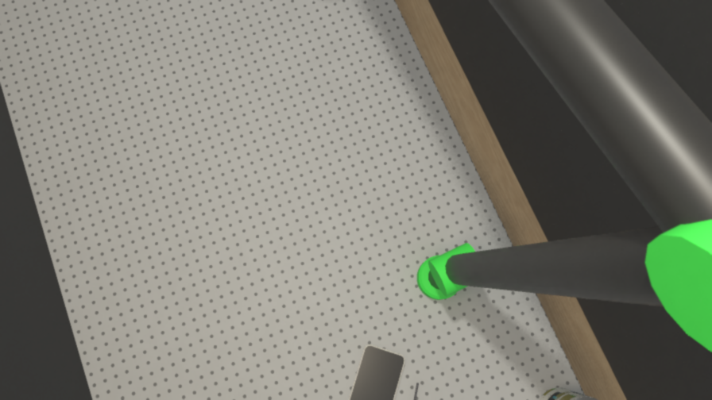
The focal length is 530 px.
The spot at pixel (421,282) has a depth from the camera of 84.4 centimeters.
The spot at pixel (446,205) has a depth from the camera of 90.7 centimeters.
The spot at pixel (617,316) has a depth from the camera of 128.7 centimeters.
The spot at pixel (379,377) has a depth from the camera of 83.7 centimeters.
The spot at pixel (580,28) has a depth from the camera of 24.0 centimeters.
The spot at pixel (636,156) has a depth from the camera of 22.4 centimeters.
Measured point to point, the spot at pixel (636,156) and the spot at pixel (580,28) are 6.4 centimeters apart.
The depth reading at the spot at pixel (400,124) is 93.8 centimeters.
